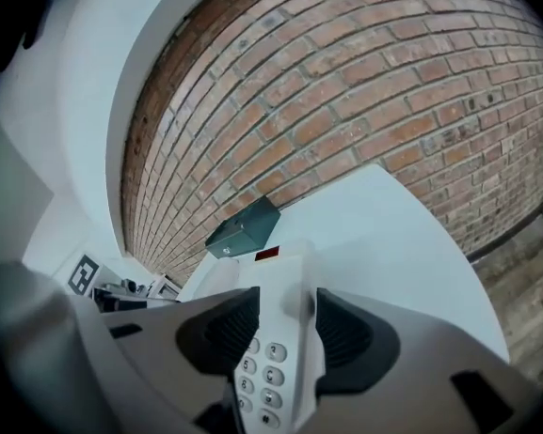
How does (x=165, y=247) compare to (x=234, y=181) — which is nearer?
(x=234, y=181)

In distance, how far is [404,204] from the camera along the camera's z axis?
0.535ft

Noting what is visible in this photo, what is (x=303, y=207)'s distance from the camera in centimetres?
37.9

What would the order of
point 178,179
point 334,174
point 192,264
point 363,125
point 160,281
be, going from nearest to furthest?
1. point 363,125
2. point 334,174
3. point 178,179
4. point 192,264
5. point 160,281

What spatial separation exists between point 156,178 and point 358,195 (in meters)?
0.811

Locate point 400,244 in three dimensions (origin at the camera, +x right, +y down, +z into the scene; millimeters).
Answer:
(155, 33, 132)

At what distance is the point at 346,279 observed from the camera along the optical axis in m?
0.154

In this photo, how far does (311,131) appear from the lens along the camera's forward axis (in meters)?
0.317

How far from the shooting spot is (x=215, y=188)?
509 mm

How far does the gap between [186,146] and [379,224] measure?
590mm

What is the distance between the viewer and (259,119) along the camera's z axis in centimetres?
33.5

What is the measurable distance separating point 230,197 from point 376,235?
1.525 feet

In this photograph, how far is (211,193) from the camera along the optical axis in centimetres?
52.9

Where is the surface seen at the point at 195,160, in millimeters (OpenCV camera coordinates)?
(-273, -201, 464)

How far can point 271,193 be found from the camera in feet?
1.478

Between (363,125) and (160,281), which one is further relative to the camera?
(160,281)

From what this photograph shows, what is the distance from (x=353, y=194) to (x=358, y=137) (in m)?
0.155
